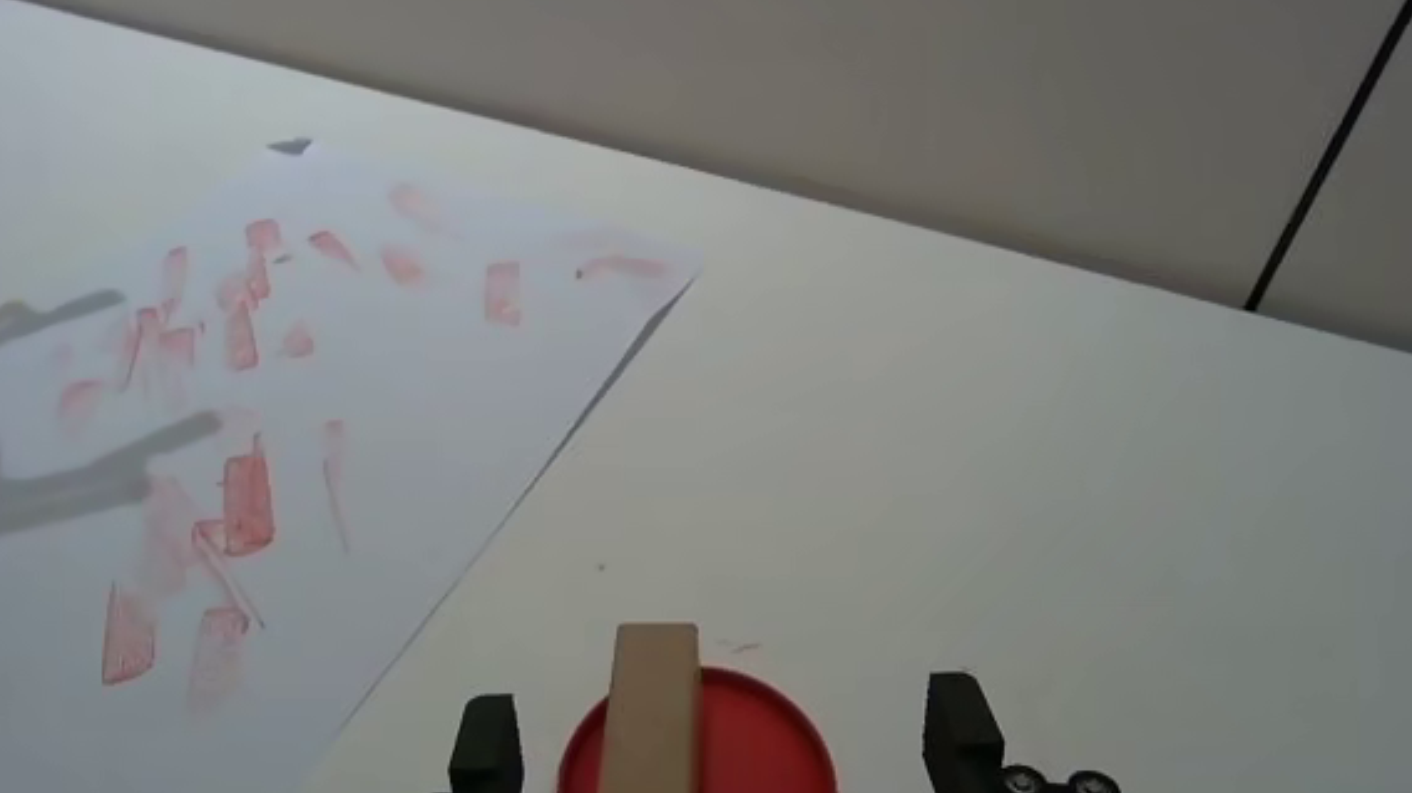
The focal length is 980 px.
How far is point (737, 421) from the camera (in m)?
0.339
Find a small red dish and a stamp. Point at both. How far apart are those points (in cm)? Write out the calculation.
Small red dish: pixel (759, 779), depth ≈ 24.0 cm
Stamp: pixel (652, 744), depth ≈ 21.0 cm
Gap across the image ≈ 3.0 cm
Depth gap = 24.0 - 21.0 = 3.0 cm
Distance = sqrt(gap across the image^2 + depth gap^2) = sqrt(3.0^2 + 3.0^2) = 4.2 cm
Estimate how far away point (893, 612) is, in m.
0.288
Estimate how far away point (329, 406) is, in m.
0.331
